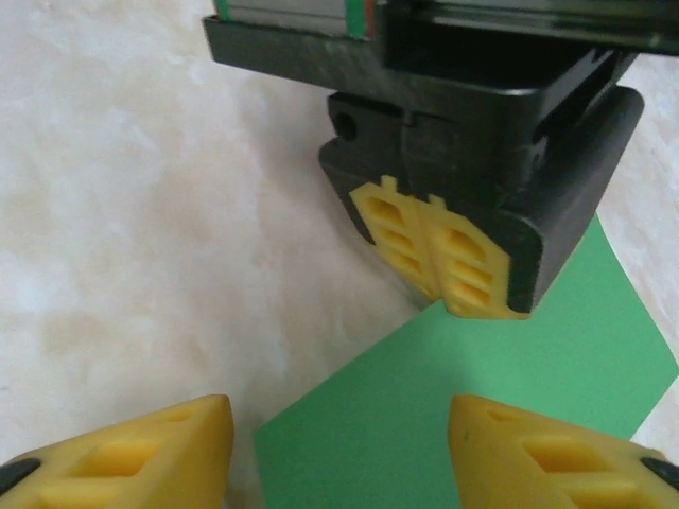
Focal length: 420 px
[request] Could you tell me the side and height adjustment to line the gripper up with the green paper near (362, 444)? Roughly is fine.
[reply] Right by 1 centimeter / down by 3 centimeters
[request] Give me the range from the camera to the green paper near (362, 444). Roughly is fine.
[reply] Around 12 centimeters
